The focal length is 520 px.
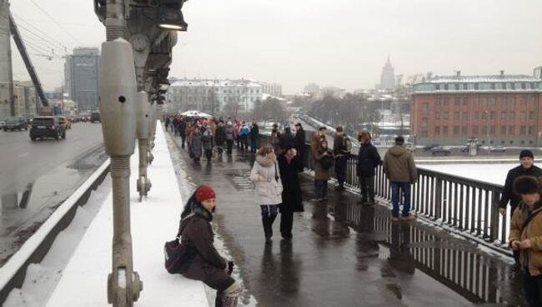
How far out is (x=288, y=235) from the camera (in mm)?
8695

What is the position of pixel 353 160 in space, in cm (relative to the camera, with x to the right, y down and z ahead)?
(214, 18, 1359)

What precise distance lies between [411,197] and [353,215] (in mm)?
1826

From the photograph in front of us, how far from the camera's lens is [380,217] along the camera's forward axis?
33.8ft

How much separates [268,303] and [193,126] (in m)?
19.3

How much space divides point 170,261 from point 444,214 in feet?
20.0

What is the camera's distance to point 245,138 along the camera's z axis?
27656mm

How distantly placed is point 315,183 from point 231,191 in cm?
242

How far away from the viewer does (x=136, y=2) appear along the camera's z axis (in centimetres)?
754

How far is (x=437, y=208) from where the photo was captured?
32.5 ft

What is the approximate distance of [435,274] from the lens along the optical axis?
22.2 feet

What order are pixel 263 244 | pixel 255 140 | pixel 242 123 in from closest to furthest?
pixel 263 244
pixel 255 140
pixel 242 123

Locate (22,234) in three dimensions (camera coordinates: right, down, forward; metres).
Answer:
(-4.56, 1.49, 9.57)

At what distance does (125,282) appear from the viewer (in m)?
4.79

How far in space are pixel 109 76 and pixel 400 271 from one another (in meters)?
4.51

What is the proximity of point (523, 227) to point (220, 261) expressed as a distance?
290 cm

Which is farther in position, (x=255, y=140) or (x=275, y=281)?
(x=255, y=140)

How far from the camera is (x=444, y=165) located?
5353cm

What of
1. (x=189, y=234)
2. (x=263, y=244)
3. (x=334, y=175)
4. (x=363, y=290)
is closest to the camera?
(x=189, y=234)

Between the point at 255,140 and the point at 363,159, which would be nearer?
the point at 363,159

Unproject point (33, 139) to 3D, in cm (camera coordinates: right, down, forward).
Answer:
(-1741, -101, 3831)

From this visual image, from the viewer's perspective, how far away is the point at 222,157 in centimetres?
2362

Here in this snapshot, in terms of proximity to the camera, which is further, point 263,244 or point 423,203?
point 423,203
